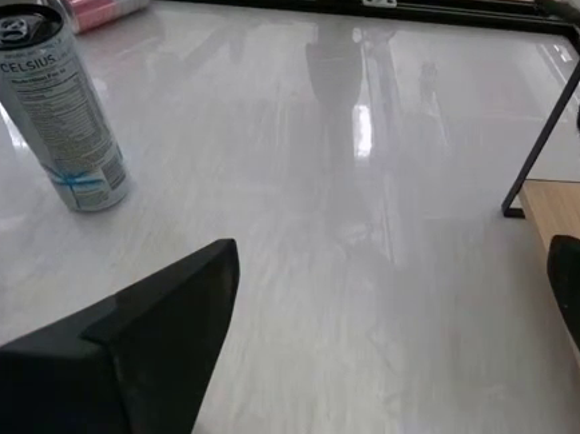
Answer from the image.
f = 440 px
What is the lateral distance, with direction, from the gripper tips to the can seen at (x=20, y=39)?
0.214 metres left.
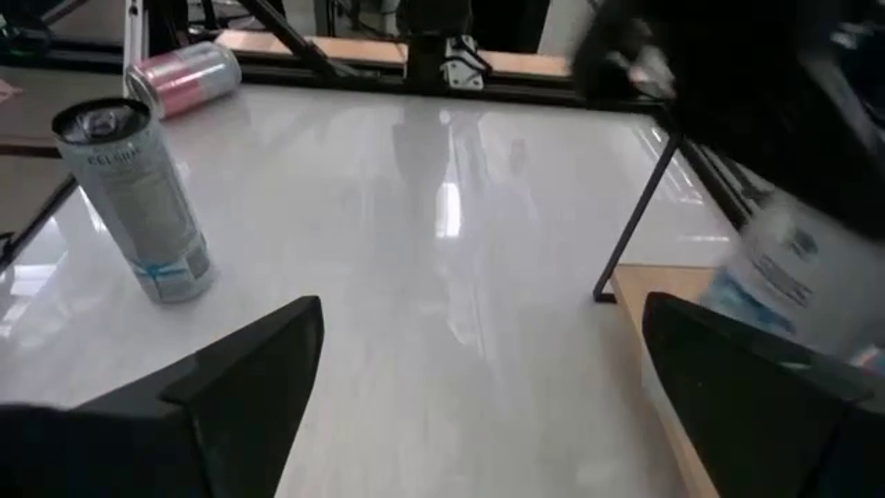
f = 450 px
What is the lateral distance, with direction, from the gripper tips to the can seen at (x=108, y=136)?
0.216 metres left.
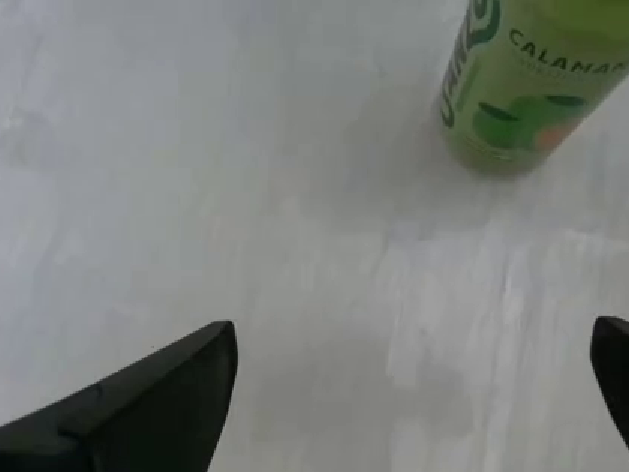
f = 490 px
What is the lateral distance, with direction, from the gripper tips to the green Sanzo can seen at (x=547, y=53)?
0.046 metres right.
